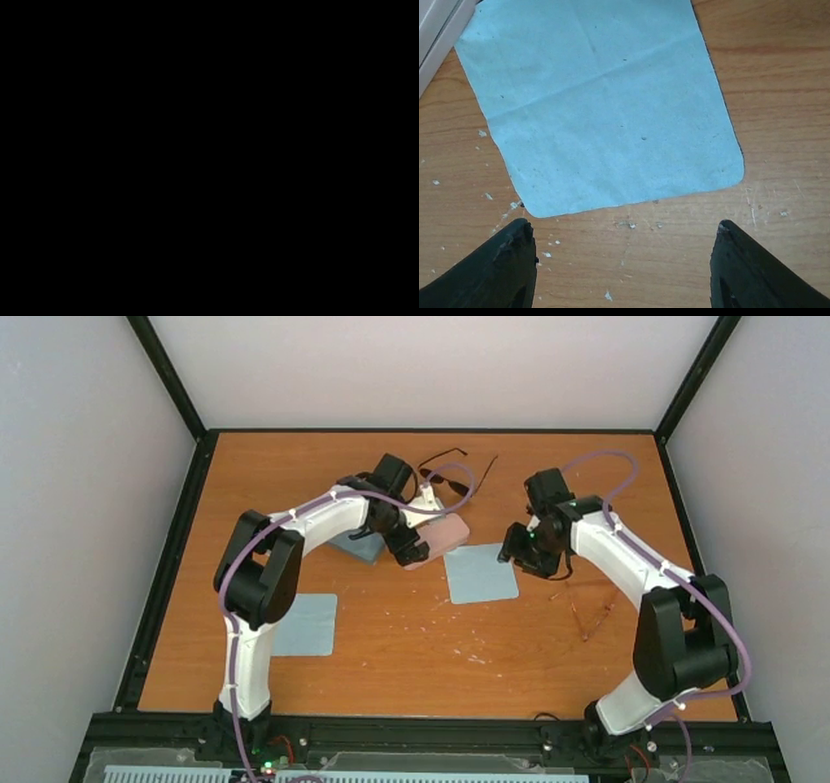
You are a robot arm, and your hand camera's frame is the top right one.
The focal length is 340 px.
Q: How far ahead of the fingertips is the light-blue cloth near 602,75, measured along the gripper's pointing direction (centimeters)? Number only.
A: 9.8
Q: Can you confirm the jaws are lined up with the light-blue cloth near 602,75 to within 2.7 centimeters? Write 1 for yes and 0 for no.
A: 1
